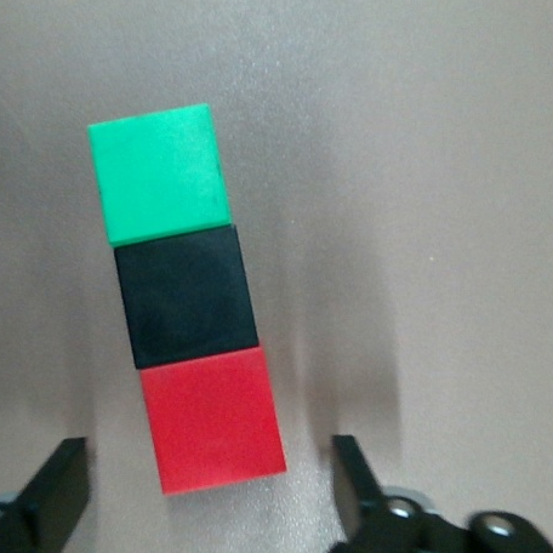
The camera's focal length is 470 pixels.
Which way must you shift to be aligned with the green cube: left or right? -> left
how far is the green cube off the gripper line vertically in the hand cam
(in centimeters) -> 9.3 up
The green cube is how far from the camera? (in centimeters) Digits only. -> 13.1
